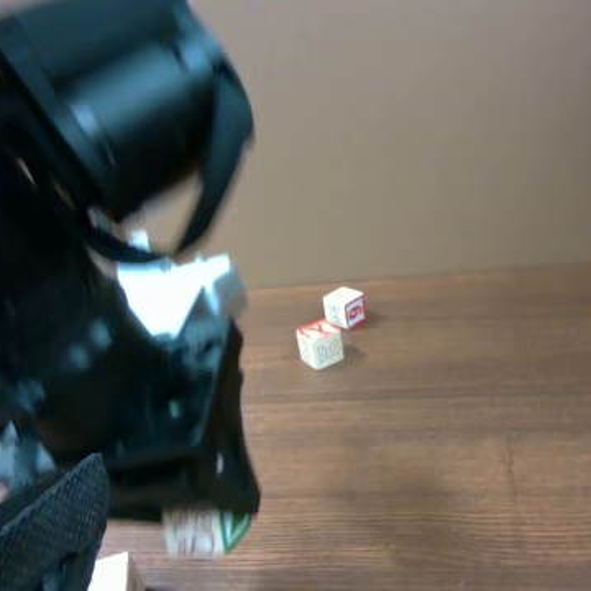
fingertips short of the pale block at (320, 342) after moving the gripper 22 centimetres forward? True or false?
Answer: True
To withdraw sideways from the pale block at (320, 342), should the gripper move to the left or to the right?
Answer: Right
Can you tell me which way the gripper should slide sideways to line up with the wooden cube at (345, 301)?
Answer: Left
